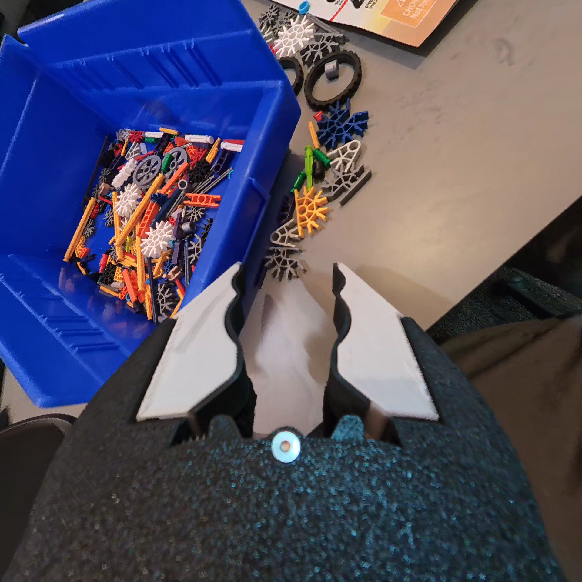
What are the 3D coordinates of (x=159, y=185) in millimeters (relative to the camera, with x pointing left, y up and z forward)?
(133, 107, 247)

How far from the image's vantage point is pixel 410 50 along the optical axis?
0.559ft

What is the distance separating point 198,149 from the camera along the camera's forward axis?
0.238 meters

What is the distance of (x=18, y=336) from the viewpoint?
0.494 feet

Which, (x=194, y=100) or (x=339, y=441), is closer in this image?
(x=339, y=441)

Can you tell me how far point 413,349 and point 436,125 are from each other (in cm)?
15.6

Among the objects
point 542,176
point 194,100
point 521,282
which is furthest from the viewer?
point 521,282

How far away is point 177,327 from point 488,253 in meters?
0.160

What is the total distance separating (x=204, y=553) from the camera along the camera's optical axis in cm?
3.8

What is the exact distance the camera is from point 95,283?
10.65 inches

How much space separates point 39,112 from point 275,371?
0.357 meters

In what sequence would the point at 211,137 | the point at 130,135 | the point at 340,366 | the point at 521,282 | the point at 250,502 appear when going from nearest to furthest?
the point at 250,502 < the point at 340,366 < the point at 211,137 < the point at 130,135 < the point at 521,282

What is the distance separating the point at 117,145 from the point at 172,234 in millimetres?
174

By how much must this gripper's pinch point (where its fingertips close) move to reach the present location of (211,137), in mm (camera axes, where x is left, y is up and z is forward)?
(74, 126, 74)

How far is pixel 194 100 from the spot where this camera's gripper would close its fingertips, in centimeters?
16.2

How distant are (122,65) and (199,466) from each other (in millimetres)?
283

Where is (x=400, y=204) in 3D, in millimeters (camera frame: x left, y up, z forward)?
(-71, 56, 158)

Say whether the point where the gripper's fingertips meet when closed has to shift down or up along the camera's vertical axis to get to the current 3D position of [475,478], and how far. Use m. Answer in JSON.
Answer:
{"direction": "down", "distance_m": 0.054}

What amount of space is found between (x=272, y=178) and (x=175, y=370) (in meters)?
0.138

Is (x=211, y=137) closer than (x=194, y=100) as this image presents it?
No

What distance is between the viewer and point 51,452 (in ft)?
0.560

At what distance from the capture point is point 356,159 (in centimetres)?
17.2

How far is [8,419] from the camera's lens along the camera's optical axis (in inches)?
12.55

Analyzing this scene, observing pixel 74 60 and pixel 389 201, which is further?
pixel 74 60

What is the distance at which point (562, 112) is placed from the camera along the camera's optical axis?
13.1 centimetres

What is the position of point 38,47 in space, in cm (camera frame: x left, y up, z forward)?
(22.3, 21.5, 21.6)

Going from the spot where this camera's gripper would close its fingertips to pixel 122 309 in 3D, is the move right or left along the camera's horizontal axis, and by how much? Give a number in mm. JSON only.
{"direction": "left", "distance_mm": 160}
